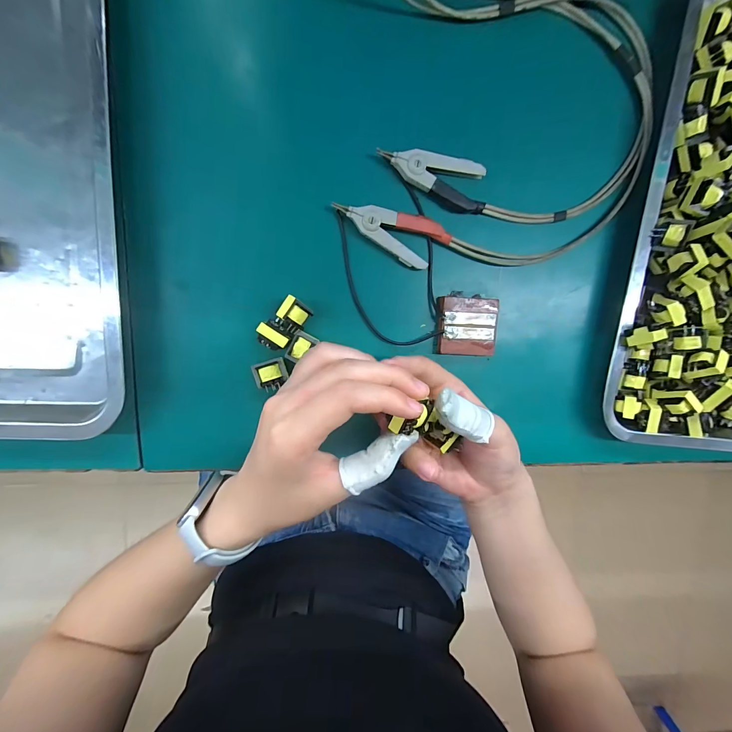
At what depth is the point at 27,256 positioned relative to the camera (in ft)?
0.83

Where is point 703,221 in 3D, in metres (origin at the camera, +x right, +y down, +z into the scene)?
(0.272, -0.116, 0.269)

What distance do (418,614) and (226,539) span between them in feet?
0.83

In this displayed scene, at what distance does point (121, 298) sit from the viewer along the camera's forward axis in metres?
0.24

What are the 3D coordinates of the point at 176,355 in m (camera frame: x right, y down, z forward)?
(-0.160, -0.009, 0.282)

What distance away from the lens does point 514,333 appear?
0.30m

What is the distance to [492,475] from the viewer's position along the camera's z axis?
243mm

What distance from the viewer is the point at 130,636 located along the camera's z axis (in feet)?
0.81

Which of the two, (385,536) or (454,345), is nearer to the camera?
(454,345)

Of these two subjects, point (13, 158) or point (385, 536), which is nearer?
point (13, 158)

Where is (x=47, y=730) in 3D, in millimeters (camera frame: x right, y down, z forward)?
(-188, 215, 197)

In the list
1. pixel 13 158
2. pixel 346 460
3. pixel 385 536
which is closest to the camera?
pixel 346 460

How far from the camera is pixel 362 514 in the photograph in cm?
40.4

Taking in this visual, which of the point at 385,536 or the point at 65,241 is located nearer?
the point at 65,241

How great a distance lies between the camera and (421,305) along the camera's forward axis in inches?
11.36

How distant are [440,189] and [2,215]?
1.089 feet

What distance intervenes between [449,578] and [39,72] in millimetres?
619

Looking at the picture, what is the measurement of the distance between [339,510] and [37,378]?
12.31 inches

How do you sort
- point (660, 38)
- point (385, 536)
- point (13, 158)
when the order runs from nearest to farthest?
1. point (13, 158)
2. point (660, 38)
3. point (385, 536)

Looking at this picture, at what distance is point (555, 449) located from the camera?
1.050 feet

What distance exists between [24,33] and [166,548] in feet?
1.25

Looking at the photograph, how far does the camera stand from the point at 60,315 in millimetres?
258

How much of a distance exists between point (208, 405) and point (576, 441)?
346mm
